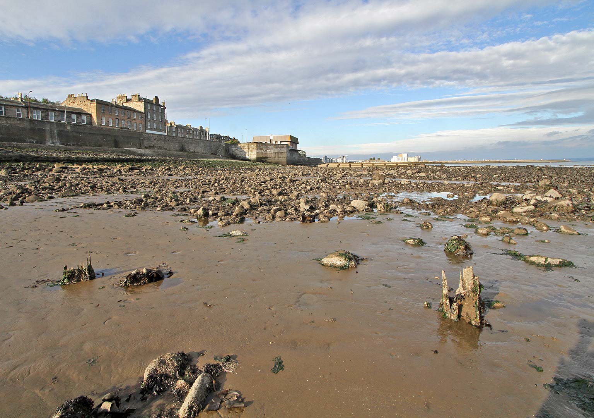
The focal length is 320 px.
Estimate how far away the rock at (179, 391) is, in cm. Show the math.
Edges: (189, 383), (178, 400)
Actual size ≈ 15.3 cm
Size in the image = √((189 - 178)² + (400 - 383)²) = 20 px
Distance from the camera = focal length × actual size / size in the image = 320 × 15.3 / 20 = 244.8 cm
